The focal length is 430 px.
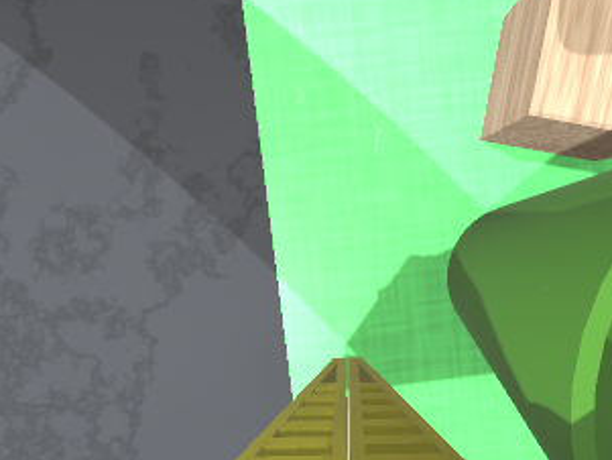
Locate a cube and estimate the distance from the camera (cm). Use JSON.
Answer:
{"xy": [598, 58], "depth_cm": 11.0}

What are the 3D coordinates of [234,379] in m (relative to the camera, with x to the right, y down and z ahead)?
(-0.026, 0.058, 0.168)

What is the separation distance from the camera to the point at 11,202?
0.565 ft

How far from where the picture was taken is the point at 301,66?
16.1cm

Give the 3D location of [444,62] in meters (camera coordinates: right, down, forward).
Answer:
(0.052, -0.061, 0.156)

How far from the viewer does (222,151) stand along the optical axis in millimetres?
165

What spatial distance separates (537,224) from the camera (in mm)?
84

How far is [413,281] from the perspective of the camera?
0.525 ft

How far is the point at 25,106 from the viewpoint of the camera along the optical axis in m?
0.170

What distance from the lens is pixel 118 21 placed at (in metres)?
0.166

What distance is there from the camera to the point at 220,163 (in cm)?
16.5
